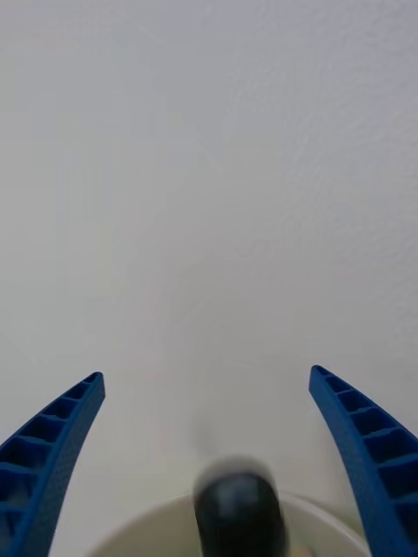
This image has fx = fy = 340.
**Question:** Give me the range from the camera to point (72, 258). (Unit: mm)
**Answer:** approximately 242 mm

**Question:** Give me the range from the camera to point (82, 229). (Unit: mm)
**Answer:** approximately 234 mm

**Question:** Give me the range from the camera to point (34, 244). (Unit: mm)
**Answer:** approximately 253 mm

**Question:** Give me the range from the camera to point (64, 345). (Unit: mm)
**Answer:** approximately 260 mm

